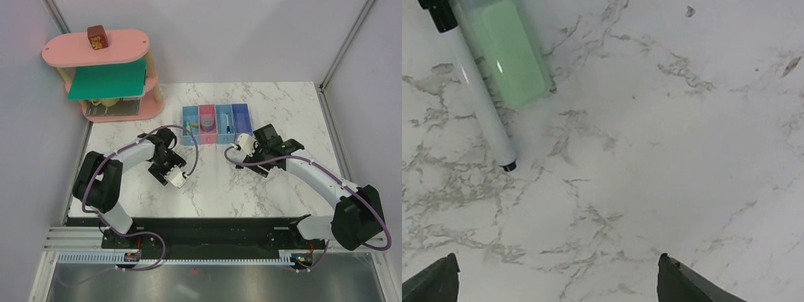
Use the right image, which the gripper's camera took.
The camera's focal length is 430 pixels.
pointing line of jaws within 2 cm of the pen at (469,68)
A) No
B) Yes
A
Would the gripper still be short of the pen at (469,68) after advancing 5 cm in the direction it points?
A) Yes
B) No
A
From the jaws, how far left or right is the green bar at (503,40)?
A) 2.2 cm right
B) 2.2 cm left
B
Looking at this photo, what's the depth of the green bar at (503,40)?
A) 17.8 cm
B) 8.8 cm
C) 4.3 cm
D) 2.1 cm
A
